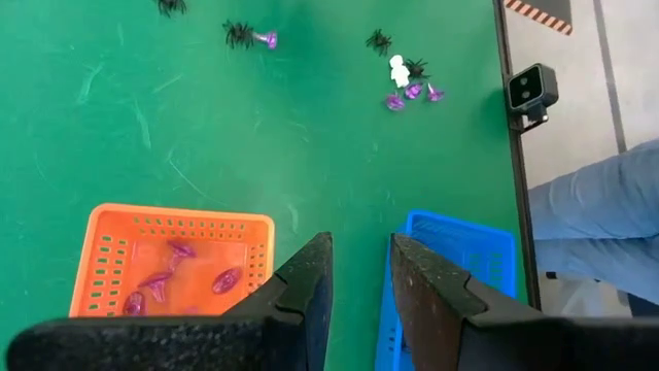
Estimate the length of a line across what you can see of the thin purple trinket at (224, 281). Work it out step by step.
Actual span: about 2.7 cm
Opposite edges: (214, 292), (239, 267)
Span in the image = sqrt((239 - 214)^2 + (292 - 267)^2) = 35 px
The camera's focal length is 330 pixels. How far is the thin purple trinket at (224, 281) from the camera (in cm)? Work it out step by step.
Depth = focal length * actual span / span in the image = 330 * 2.7 / 35 = 25.5 cm
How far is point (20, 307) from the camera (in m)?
0.224
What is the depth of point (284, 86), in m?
0.327
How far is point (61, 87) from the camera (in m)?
0.263
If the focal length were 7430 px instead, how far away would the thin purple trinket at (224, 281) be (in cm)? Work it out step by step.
Depth = focal length * actual span / span in the image = 7430 * 2.7 / 35 = 573.2 cm
